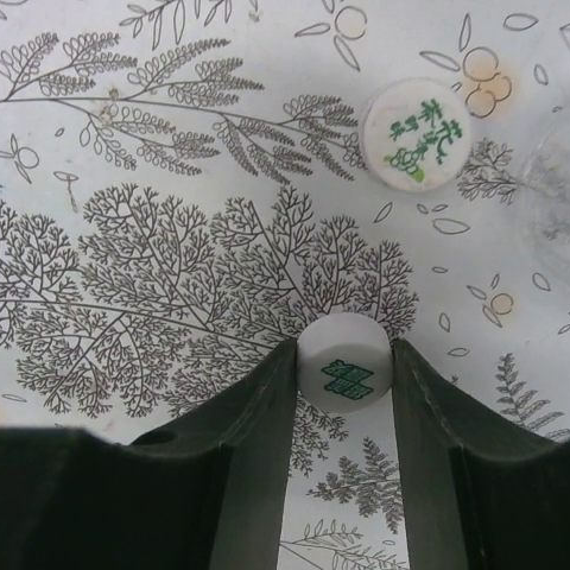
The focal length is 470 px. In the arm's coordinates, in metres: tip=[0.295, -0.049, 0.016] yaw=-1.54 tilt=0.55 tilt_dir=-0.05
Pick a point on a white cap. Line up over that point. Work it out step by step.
White cap: pixel (344, 367)
Where the gripper would land: (345, 350)
Error right in the picture ≈ 0.000 m
Error up in the picture ≈ 0.001 m
Picture right, in the arm's axes = (cos(yaw), sin(yaw)) = (cos(-1.54), sin(-1.54)) = (0.031, -1.000)
Picture up, in the arm's axes = (-sin(yaw), cos(yaw)) = (1.000, 0.031)
Move = error right * picture right + error up * picture up = 0.000 * (0.031, -1.000) + 0.001 * (1.000, 0.031) = (0.001, 0.000) m
Target = tip + move = (0.295, -0.049) + (0.001, 0.000) = (0.296, -0.049) m
Length of the move = sqrt(0.001^2 + 0.000^2) = 0.001 m
Lined up before moving (within 0.02 m)? 0.001 < 0.02, so yes
